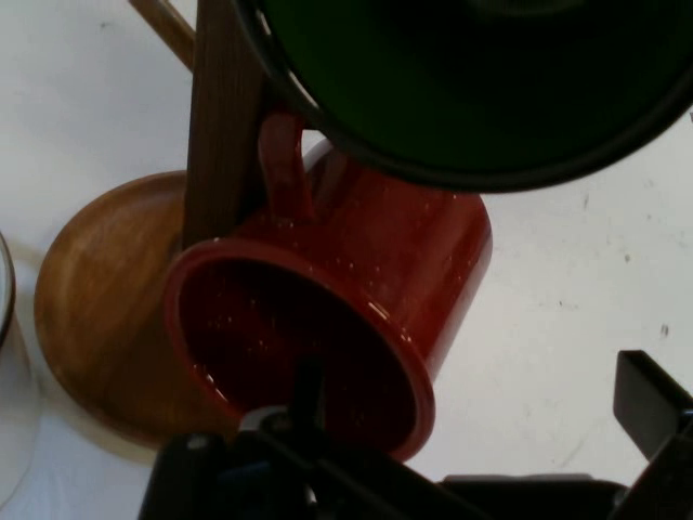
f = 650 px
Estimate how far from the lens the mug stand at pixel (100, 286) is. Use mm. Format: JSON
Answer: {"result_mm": 303}
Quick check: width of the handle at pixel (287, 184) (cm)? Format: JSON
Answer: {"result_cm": 1.2}
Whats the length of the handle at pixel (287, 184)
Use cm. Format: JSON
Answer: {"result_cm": 3.3}
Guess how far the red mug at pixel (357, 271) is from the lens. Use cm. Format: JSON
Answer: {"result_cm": 19.0}
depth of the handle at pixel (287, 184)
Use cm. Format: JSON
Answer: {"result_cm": 19.9}
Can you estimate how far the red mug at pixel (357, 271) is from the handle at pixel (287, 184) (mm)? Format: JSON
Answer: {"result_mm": 35}
